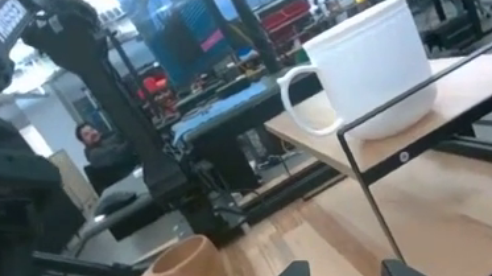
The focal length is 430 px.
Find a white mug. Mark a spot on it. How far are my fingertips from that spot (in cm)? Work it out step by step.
Where the fingertips would meet: at (344, 273), depth ≈ 10.9 cm
White mug: at (368, 58), depth ≈ 30.7 cm
Forward = object depth − fingertip depth = 30.7 − 10.9 = 19.8 cm
Right of the fingertips ≈ 3.7 cm
Down from the fingertips ≈ -12.0 cm
Distance = √(forward² + right² + down²) = √(19.8² + 3.7² + (-12.0)²) = 23.4 cm
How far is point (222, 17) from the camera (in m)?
0.895
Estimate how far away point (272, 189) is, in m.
0.786
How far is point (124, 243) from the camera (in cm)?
101.1
